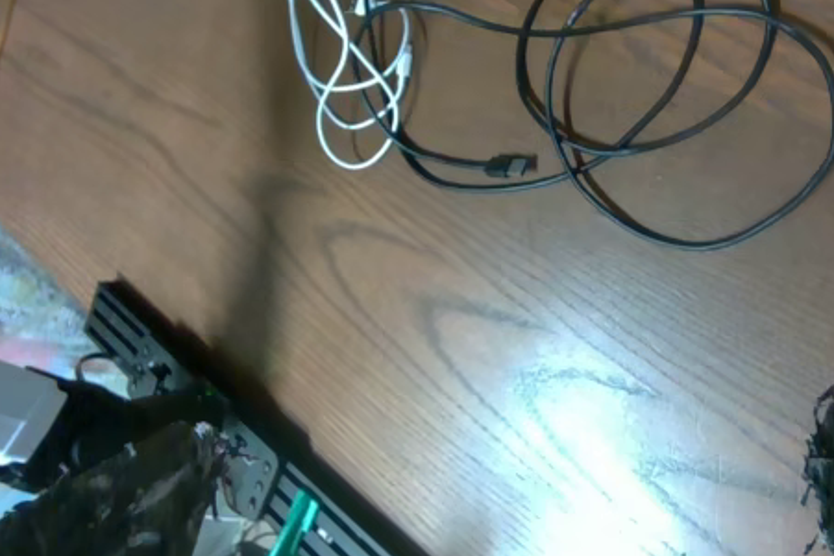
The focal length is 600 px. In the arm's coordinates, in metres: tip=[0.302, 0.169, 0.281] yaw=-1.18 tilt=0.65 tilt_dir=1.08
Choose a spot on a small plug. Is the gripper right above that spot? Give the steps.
Small plug: at (507, 165)
Going straight down, the gripper lands at: (713, 338)
Error right in the image ~ -0.133 m
Error up in the image ~ 0.114 m
Image right, in the arm's axes = (cos(yaw), sin(yaw)) = (cos(-1.18), sin(-1.18)) = (0.381, -0.925)
Image up, in the arm's axes = (-sin(yaw), cos(yaw)) = (0.925, 0.381)
Move = error right * image right + error up * image up = -0.133 * (0.381, -0.925) + 0.114 * (0.925, 0.381) = (0.055, 0.166) m
New position = tip + move = (0.302, 0.169) + (0.055, 0.166) = (0.357, 0.335) m
Length of the move = sqrt(0.055**2 + 0.166**2) = 0.175 m
Lined up (within 0.02 m)? 0.175 >= 0.02, so no
